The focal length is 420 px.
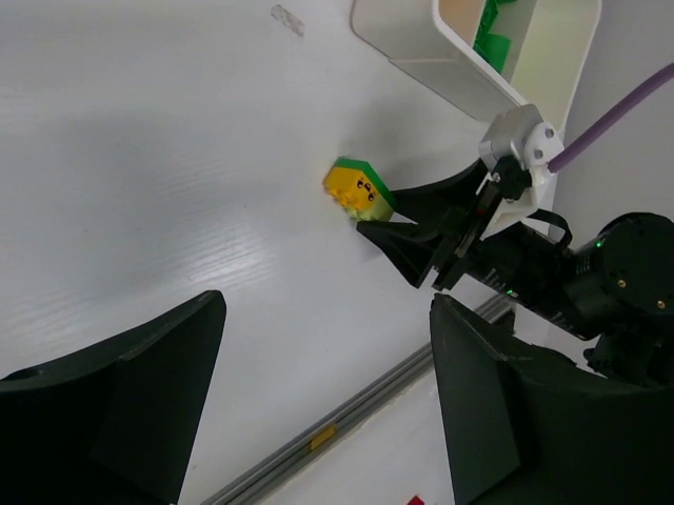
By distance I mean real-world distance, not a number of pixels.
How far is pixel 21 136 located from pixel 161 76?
0.273 ft

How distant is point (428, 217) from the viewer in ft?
1.24

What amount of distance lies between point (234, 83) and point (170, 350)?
0.23 m

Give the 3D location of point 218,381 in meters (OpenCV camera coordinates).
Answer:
(-0.099, 0.105, 0.345)

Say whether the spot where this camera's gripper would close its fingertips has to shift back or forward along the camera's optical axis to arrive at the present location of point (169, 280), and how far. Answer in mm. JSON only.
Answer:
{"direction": "forward", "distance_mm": 141}

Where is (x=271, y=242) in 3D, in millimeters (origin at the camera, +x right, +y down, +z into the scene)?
(-54, -11, 341)

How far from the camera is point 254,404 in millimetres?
379

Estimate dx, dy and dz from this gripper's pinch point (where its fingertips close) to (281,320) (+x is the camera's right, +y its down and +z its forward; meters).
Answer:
(-0.044, 0.041, 0.224)

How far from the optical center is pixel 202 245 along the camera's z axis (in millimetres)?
301

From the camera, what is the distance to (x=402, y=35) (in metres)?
0.30

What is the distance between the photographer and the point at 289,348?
1.279 ft

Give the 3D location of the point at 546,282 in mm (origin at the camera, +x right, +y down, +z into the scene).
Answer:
(153, 19, 302)

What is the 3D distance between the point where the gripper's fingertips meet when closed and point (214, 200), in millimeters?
178

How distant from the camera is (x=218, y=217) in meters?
0.30

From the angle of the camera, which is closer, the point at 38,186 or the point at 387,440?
the point at 38,186

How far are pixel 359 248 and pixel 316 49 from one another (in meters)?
0.19

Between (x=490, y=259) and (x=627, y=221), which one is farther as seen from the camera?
(x=490, y=259)

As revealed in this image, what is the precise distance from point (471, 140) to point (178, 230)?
1.209 ft

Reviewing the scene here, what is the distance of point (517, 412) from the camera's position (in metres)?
0.08

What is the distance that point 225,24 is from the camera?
0.27m

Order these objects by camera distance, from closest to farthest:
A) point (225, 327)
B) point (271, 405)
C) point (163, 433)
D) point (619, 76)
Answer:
1. point (163, 433)
2. point (225, 327)
3. point (271, 405)
4. point (619, 76)

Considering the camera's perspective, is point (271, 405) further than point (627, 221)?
Yes

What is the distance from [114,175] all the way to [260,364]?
0.20 m

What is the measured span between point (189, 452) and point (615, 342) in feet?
0.99

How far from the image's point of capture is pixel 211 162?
287 millimetres

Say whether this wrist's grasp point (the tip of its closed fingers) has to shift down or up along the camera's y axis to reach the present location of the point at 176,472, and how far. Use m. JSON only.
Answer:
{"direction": "down", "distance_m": 0.039}

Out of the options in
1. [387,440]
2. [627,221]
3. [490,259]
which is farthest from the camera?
[387,440]
